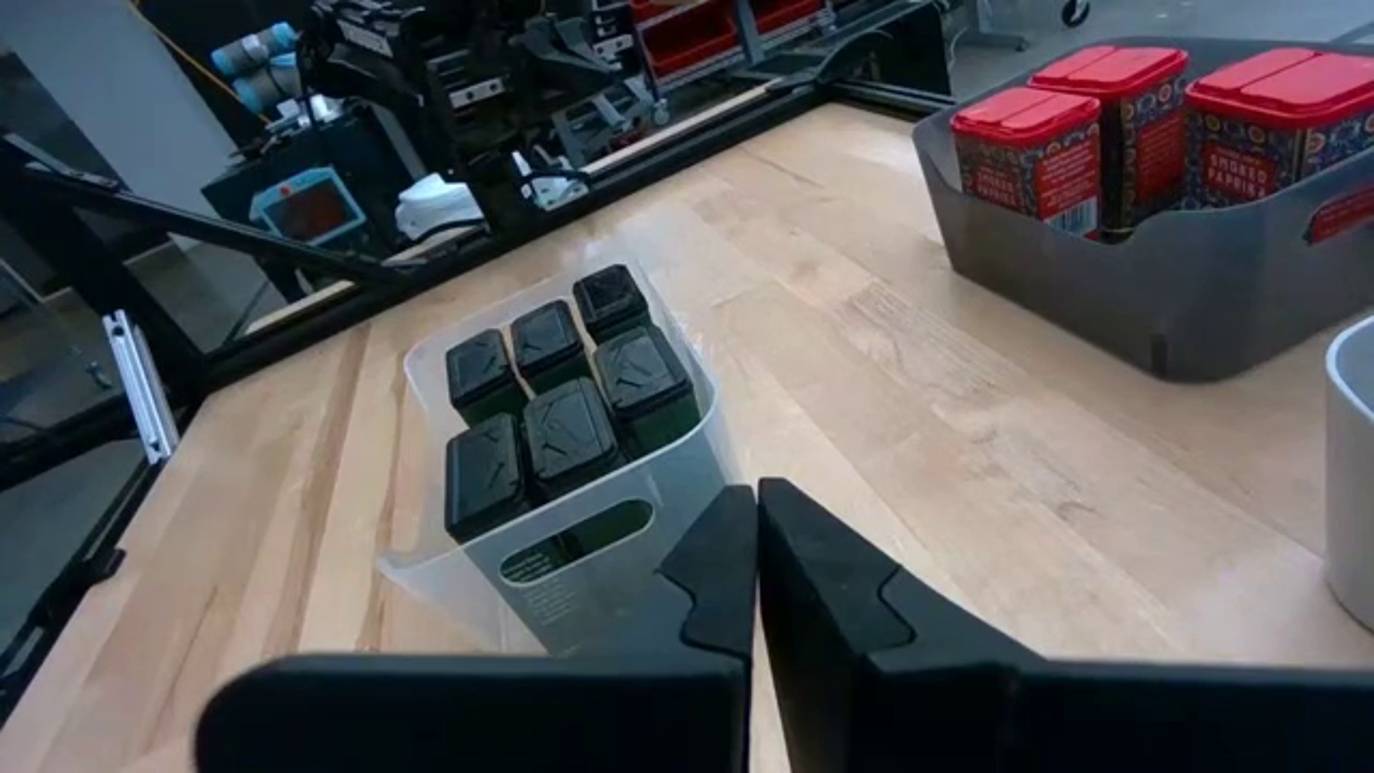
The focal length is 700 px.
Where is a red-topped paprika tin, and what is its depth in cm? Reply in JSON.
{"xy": [1027, 149], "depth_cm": 32.1}
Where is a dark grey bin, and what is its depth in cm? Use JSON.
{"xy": [1214, 290], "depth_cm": 25.0}
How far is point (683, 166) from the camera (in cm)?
73.9
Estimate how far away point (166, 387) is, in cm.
67.5
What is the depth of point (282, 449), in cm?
53.8
